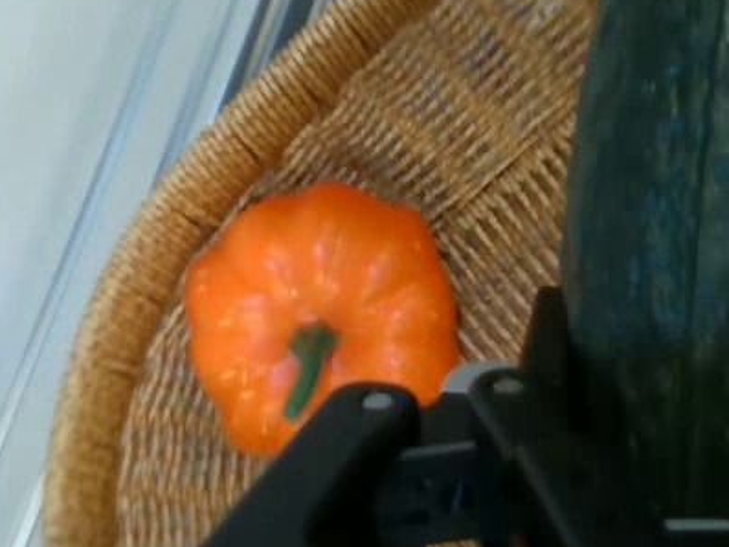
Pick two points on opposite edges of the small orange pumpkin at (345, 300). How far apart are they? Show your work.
Actual size ~ 7.6 cm
Edges: (190, 353), (444, 268)
Apparent size = sqrt((444 - 190)**2 + (353 - 268)**2) = 268 px
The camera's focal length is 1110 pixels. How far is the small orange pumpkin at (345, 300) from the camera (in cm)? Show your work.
Depth = focal length * actual size / apparent size = 1110 * 7.6 / 268 = 31.5 cm
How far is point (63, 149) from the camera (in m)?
0.468
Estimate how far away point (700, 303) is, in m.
0.141
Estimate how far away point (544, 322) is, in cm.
16.1
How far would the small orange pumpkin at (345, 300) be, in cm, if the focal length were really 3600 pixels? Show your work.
Depth = focal length * actual size / apparent size = 3600 * 7.6 / 268 = 102.1 cm
